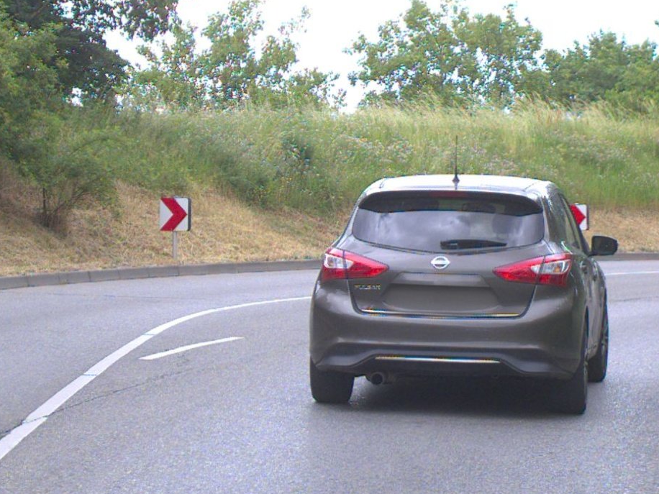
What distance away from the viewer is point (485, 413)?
1577 centimetres

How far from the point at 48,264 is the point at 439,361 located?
17.5m

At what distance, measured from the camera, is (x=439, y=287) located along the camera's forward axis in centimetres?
1490

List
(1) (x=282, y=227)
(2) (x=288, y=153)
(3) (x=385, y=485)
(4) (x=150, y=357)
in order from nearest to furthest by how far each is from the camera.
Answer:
(3) (x=385, y=485)
(4) (x=150, y=357)
(1) (x=282, y=227)
(2) (x=288, y=153)

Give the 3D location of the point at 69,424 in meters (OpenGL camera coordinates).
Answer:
(-1.52, -1.03, -14.40)

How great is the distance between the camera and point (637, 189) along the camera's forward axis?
53.9 metres

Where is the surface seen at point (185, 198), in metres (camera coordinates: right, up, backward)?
(-2.19, 0.74, -37.48)

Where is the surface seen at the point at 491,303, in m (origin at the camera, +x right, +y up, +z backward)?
(0.99, -0.34, -15.01)

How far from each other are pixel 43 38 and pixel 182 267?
177 inches

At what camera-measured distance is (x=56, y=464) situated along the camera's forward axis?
12.3m

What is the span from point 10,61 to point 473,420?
2231cm

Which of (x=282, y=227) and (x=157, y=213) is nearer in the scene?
(x=157, y=213)

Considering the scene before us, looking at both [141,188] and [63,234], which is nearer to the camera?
[63,234]

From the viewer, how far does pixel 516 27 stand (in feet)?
258

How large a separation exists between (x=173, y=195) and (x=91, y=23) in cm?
473

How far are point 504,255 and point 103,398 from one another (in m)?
2.86

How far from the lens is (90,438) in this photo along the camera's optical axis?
44.5ft

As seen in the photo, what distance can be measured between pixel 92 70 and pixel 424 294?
103 feet

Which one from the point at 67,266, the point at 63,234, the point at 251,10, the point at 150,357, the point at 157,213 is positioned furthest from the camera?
the point at 251,10

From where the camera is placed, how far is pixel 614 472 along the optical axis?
12.9m

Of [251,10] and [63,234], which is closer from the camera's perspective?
[63,234]

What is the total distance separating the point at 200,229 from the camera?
123 feet

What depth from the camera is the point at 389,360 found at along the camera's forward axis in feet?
48.9
